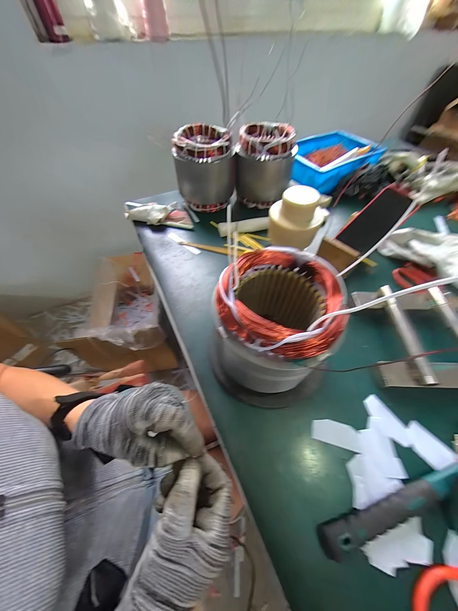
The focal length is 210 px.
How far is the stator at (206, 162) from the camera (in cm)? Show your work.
Opposite edges: (202, 123), (202, 212)
True size ≈ 23.6 cm
Size in pixels = 212 - 123 = 89 px
Distance = focal length · true size / size in pixels = 210 · 23.6 / 89 = 55.7 cm
